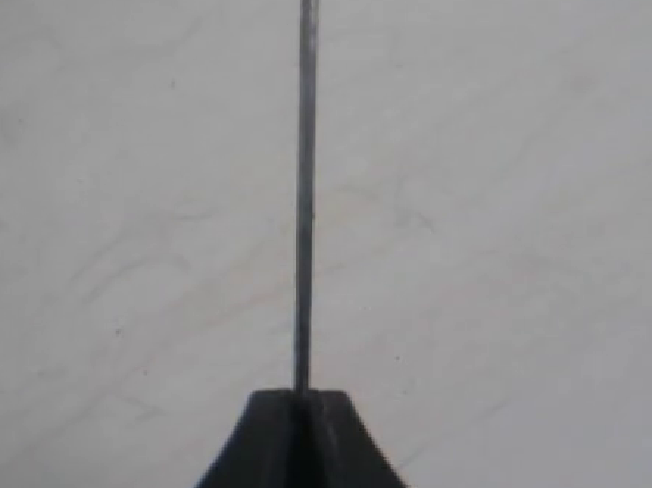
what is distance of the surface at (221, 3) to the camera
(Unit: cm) 16.1 cm.
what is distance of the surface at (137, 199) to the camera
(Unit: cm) 16.8 cm.
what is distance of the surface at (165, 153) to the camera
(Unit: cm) 16.6 cm.
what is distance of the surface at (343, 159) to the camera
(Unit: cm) 16.4 cm.
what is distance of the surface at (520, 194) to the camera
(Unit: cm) 16.3 cm.
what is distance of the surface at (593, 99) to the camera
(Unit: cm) 15.9 cm.
